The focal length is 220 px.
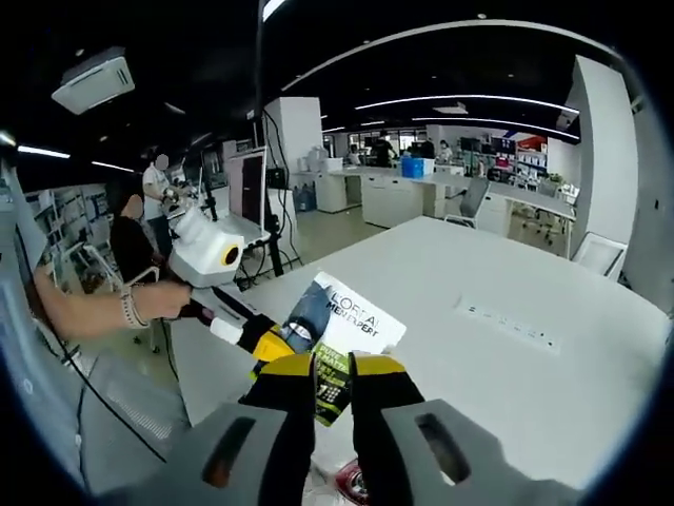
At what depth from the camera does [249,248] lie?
563mm

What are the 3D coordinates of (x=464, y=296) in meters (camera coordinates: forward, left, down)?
(0.480, -0.324, 0.109)

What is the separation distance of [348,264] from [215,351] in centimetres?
45.6

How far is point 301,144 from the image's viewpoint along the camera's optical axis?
410.3cm

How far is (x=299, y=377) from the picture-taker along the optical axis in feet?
0.259

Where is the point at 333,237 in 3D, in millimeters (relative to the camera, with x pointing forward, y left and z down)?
(2877, 19, -197)

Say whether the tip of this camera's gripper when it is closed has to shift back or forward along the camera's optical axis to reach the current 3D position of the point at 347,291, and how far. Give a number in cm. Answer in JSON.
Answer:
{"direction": "forward", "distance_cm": 10.7}

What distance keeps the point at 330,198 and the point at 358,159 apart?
152.6 cm

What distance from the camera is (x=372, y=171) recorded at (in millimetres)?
3296

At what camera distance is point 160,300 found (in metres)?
0.198

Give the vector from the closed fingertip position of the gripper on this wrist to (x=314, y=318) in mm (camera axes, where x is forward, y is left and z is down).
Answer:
(100, 33, 14)

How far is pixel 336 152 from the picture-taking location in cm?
514.7

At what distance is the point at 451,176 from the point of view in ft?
8.989

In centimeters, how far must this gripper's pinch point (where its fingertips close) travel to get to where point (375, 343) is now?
11.1

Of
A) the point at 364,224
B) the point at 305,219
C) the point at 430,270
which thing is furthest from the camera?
the point at 305,219

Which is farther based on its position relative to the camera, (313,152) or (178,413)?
(313,152)

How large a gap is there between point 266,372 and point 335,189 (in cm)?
378.4

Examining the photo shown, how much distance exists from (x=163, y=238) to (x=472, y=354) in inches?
96.98

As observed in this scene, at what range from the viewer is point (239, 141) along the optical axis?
15.094ft

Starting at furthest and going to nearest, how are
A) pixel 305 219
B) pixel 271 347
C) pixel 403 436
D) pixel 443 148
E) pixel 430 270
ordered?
1. pixel 443 148
2. pixel 305 219
3. pixel 430 270
4. pixel 271 347
5. pixel 403 436

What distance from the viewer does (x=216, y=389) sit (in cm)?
29.8

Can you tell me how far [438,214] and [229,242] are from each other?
3068mm

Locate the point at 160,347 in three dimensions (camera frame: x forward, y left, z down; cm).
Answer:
(120.9, 134.5, 72.9)

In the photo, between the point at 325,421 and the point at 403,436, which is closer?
the point at 403,436

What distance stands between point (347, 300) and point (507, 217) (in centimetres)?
249.2

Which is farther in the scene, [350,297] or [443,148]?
[443,148]

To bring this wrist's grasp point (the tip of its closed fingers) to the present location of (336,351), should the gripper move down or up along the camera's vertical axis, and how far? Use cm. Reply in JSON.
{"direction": "down", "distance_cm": 5.0}
